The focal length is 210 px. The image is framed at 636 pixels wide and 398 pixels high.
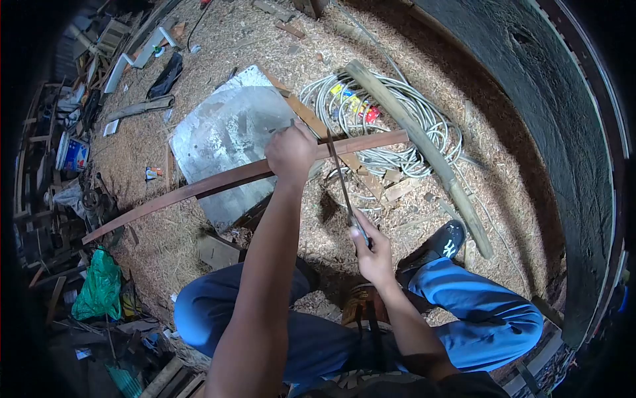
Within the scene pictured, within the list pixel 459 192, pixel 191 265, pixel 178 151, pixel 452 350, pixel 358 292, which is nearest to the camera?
pixel 452 350

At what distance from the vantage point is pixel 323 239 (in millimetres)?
653

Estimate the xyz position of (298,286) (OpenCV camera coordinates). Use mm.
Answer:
(-72, 213, 499)

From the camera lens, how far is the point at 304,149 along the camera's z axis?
0.371 meters

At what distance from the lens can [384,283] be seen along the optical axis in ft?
1.150

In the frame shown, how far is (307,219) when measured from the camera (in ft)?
2.135

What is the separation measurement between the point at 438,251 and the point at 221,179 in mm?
630

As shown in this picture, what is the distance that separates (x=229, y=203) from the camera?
43.2cm

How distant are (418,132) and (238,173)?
459 millimetres

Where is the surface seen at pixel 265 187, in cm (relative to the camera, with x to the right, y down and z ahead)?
(-13.2, -3.8, 43.3)

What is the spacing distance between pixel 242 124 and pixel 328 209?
35.7 cm

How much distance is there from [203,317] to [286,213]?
202 mm

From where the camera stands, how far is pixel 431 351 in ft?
0.956

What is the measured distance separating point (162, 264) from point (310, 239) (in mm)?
750

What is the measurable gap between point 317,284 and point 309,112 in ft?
1.857

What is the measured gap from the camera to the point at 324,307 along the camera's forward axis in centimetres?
68.1

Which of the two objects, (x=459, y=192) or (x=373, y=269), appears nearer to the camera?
(x=373, y=269)

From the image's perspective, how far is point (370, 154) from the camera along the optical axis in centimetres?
59.0

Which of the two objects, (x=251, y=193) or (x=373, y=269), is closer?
(x=373, y=269)

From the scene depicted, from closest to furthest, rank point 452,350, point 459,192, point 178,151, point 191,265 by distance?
point 452,350
point 178,151
point 459,192
point 191,265

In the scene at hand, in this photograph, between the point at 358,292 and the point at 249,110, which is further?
the point at 358,292

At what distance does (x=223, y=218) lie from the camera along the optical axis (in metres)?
0.435

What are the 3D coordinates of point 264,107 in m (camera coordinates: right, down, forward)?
(-0.141, -0.224, 0.420)
